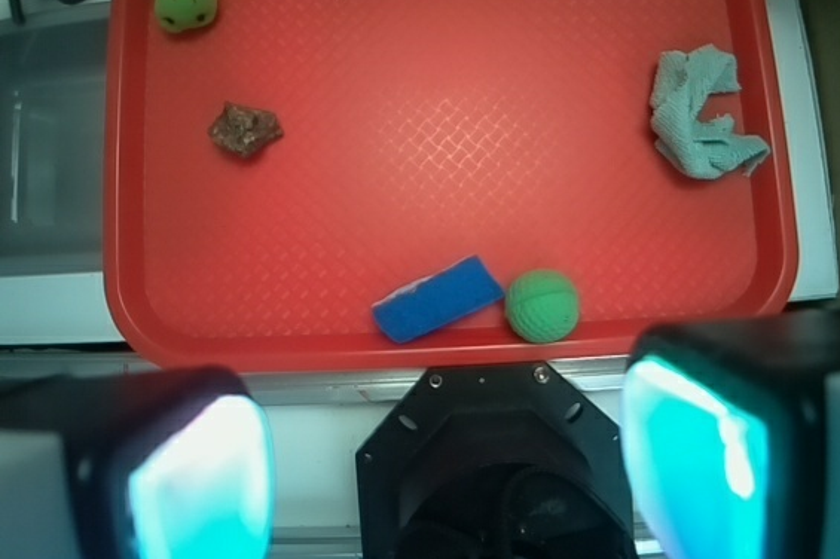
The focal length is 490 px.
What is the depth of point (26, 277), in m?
0.298
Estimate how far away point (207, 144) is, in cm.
29.5
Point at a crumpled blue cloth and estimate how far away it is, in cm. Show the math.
Position in the image: (683, 130)
Edge pixels: (689, 53), (720, 177)
Size in pixels = √((720 − 689)² + (177 − 53)²) = 128 px
Physical size ≈ 7.7 cm
Depth = focal length × physical size ÷ size in pixels = 490 × 7.7 ÷ 128 = 29.5 cm
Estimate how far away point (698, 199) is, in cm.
29.5
